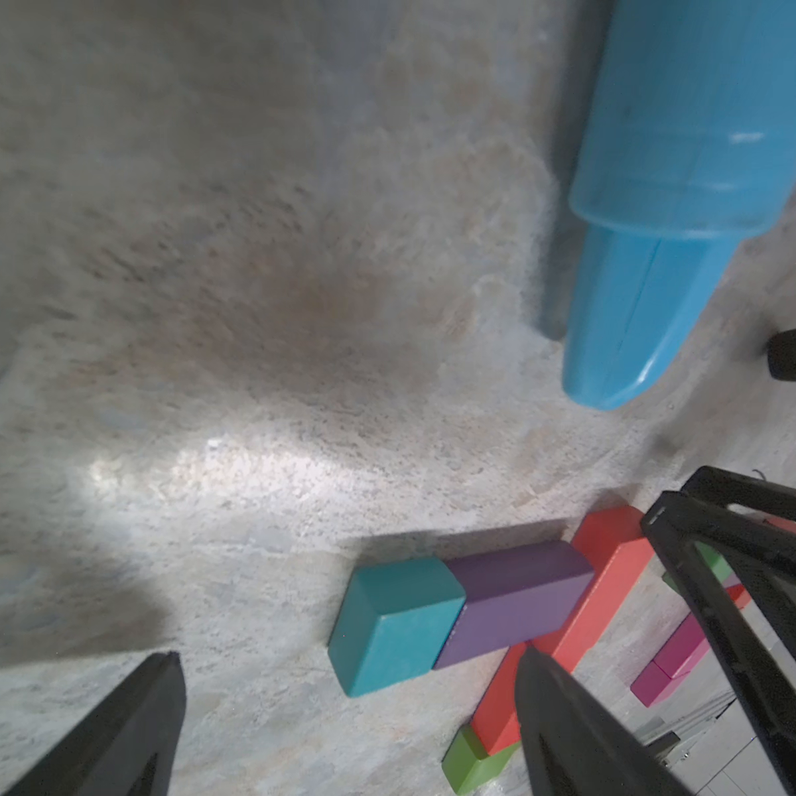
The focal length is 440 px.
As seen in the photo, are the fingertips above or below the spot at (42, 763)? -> Above.
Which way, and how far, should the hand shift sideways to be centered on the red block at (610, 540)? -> 3.5in right.
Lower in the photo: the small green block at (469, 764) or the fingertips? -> The small green block at (469, 764).
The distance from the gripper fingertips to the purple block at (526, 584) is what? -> 2.5in.
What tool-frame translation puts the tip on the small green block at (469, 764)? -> 2.1in right, 5.4in down, 2.1in forward.
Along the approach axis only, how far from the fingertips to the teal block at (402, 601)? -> 0.7in.
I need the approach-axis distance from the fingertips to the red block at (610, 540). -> 2.2in.
